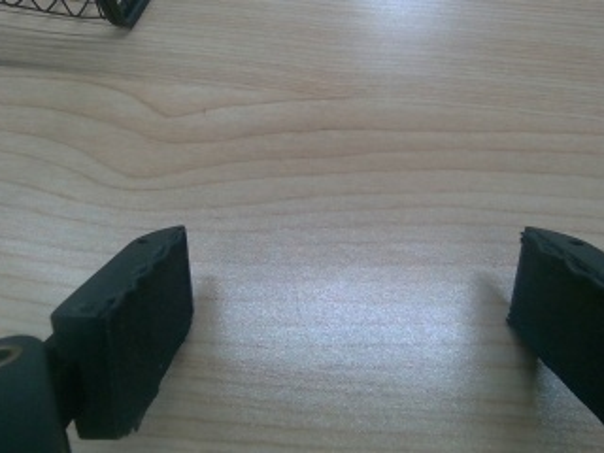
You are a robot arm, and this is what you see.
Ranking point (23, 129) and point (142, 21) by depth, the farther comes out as point (142, 21).
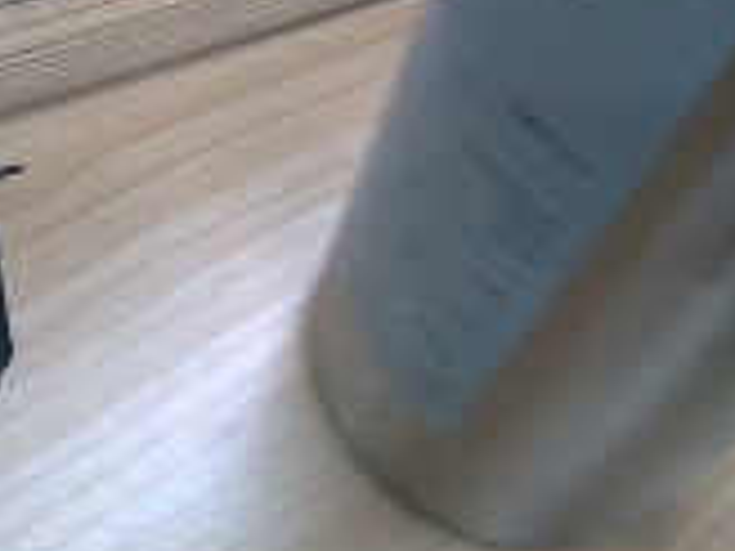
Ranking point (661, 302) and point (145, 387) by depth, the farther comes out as point (145, 387).
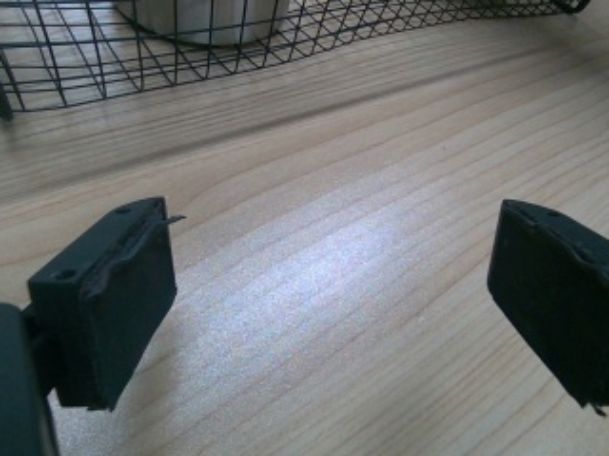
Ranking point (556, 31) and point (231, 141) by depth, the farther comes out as point (556, 31).
